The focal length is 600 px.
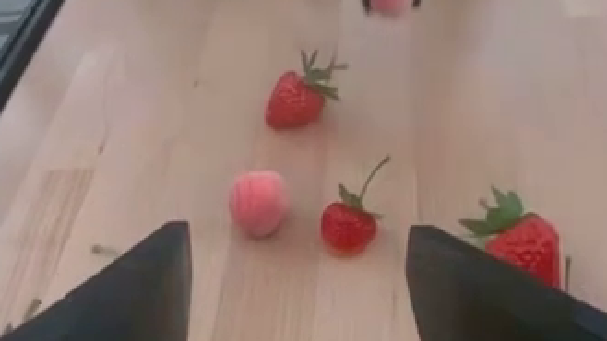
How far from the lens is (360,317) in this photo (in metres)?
0.279

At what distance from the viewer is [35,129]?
0.391 meters

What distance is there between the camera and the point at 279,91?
1.147 feet

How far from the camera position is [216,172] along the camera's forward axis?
13.60 inches

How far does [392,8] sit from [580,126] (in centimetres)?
11.9

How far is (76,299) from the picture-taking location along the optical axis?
73mm

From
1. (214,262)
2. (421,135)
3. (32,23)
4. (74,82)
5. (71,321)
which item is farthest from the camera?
(32,23)

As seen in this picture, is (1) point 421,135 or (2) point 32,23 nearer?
(1) point 421,135

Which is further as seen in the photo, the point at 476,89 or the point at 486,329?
the point at 476,89

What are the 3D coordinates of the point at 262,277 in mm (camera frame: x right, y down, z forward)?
(-21, 53, 298)

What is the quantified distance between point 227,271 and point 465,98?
17.1 cm

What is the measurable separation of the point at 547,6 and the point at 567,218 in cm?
16.7

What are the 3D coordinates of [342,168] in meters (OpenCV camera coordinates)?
(0.021, -0.001, 0.336)

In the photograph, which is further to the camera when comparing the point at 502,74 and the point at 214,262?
the point at 502,74

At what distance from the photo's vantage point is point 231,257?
30.7cm

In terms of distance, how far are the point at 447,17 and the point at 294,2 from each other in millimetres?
110

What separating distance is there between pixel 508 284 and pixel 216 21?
39.0 centimetres

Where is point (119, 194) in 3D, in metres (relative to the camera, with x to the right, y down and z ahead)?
(-0.109, 0.014, 0.344)

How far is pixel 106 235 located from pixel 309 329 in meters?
0.128

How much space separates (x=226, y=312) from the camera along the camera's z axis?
0.287 meters

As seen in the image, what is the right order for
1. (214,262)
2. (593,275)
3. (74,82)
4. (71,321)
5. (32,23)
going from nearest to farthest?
1. (71,321)
2. (593,275)
3. (214,262)
4. (74,82)
5. (32,23)

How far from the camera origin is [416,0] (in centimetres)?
32.8

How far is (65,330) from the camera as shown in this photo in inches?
2.54
